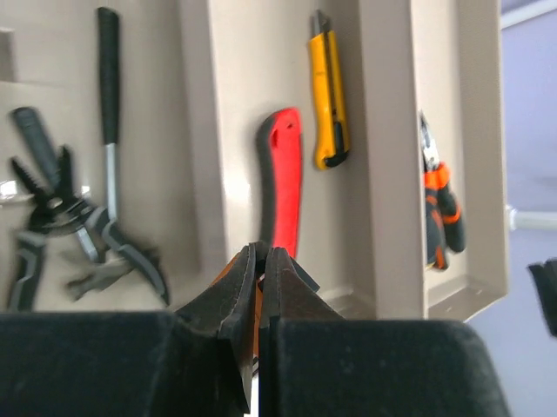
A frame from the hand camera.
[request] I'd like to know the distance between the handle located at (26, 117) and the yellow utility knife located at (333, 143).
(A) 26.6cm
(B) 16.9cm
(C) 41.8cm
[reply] (A) 26.6cm
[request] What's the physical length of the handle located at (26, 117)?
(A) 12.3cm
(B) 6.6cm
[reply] (B) 6.6cm
